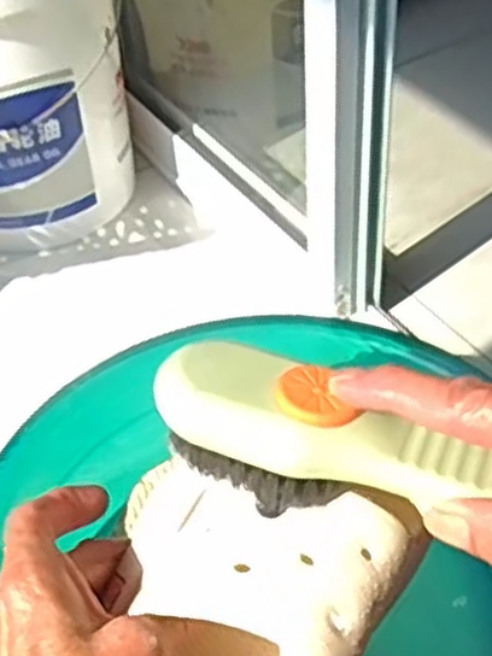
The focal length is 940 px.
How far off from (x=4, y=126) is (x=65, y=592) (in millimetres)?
887

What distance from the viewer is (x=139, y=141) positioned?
1315 millimetres

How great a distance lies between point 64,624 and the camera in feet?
0.94

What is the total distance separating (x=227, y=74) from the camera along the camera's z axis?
124.3cm

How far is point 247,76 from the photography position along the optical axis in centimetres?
124.0

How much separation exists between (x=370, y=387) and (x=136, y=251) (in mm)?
952

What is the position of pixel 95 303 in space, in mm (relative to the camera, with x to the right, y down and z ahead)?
(-183, -30, 1141)

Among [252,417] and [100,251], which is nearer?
[252,417]

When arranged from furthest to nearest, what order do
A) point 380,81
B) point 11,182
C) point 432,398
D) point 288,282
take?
point 11,182 > point 288,282 > point 380,81 > point 432,398

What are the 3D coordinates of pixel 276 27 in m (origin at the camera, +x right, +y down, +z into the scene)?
(0.037, -0.368, 1.197)

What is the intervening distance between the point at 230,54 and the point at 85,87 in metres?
0.21

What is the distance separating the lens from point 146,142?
1311 mm

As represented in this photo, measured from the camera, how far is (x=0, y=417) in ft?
3.32

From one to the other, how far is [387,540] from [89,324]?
82.9cm

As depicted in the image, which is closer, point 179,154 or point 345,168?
point 345,168

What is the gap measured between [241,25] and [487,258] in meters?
0.42

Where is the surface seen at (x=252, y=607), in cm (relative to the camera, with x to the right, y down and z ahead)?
(0.2, 8.9, 29.2)

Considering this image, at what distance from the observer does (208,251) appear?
3.867 feet

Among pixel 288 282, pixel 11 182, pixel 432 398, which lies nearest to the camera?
pixel 432 398

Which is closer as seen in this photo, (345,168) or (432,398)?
(432,398)

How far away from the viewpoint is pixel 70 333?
110.3cm

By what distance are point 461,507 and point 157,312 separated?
841mm

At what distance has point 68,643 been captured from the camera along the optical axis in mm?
280
